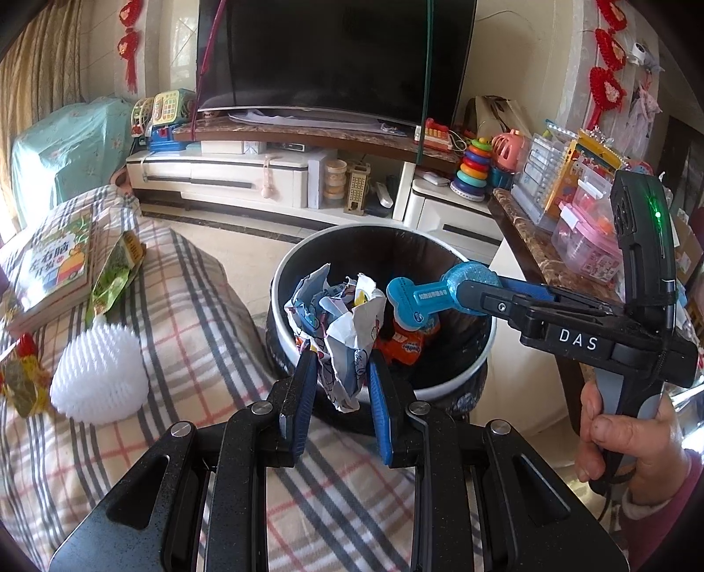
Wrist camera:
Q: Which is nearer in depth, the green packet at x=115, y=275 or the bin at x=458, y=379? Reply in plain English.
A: Weighing the green packet at x=115, y=275 against the bin at x=458, y=379 for camera distance, the nearer is the bin.
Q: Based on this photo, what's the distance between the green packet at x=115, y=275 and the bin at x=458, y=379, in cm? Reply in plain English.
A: From the green packet at x=115, y=275 to the bin at x=458, y=379 it is 33.0 centimetres.
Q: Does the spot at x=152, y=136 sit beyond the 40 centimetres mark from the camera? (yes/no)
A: yes
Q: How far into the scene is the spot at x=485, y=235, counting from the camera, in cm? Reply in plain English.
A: Measured from the camera, the spot at x=485, y=235 is 95.3 centimetres away.
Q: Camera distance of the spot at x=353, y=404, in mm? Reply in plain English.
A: Along the camera's viewing axis, the spot at x=353, y=404 is 115 millimetres out.
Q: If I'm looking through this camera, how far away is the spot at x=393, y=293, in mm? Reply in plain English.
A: The spot at x=393, y=293 appears at a camera distance of 168 millimetres.
